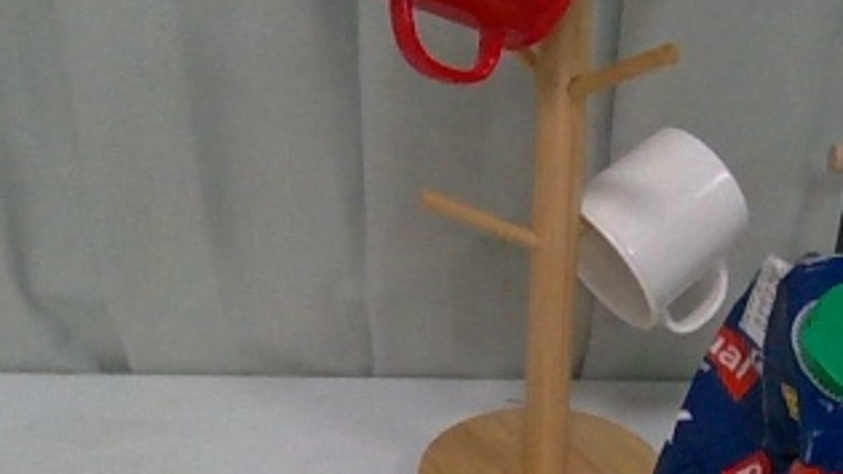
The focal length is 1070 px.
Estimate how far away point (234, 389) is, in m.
0.636
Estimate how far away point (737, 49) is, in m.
0.514
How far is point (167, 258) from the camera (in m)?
0.583
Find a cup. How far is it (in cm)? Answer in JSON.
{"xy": [665, 212], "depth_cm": 47.7}
